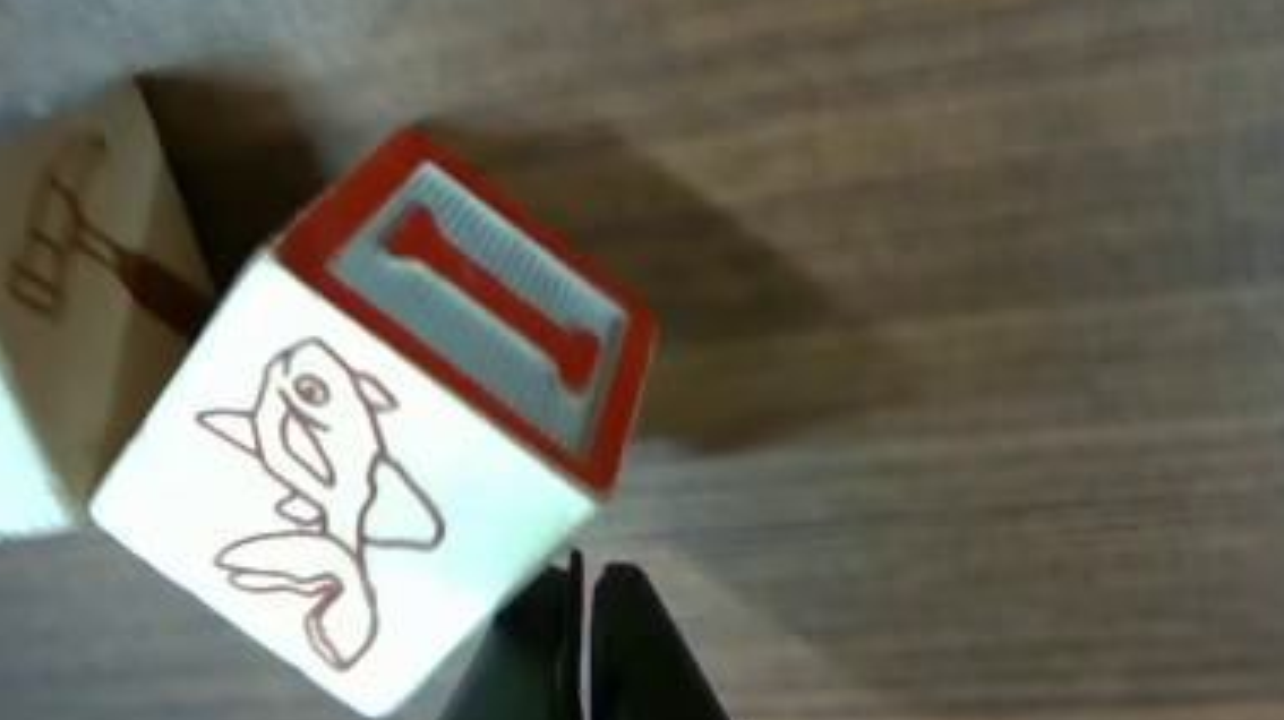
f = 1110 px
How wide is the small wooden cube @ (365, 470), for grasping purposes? 29 mm.
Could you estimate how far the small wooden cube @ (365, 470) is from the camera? 79 mm.
